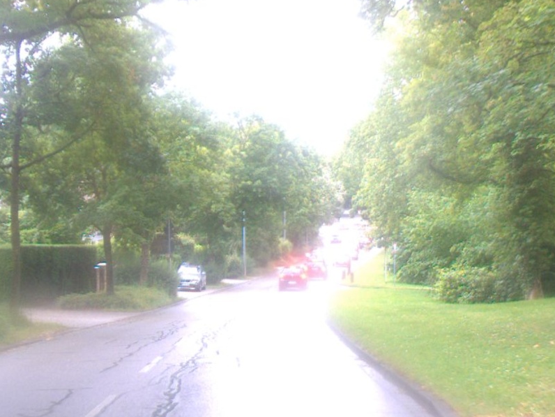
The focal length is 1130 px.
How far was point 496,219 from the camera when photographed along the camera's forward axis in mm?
42746

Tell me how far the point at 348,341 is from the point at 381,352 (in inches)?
223

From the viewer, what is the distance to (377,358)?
1771cm

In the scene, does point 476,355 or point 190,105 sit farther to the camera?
point 190,105

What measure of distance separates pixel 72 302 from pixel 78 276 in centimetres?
985

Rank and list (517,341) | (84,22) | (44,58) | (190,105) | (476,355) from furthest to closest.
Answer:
(190,105), (44,58), (84,22), (517,341), (476,355)

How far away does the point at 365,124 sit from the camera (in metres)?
65.1

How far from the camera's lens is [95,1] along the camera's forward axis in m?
24.9

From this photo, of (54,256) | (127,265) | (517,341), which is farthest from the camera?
(127,265)

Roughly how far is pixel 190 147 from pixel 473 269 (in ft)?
40.9

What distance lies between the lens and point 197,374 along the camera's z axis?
15735 millimetres

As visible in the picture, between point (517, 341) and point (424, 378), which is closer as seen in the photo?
point (424, 378)

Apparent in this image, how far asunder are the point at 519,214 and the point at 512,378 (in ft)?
83.6

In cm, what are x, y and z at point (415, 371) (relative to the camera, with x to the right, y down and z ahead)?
(178, 199, 1441)

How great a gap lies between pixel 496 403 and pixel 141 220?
128ft

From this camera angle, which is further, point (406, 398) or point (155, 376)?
point (155, 376)

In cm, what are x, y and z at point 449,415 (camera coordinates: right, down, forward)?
(173, 197, 1124)

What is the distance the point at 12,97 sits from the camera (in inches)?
1251

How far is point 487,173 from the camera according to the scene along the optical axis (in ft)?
137

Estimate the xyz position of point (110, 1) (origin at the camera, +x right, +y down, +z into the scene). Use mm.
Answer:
(-3643, -4299, 24731)

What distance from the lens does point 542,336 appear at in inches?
630

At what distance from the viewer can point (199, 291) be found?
6955 cm

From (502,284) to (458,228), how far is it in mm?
6459
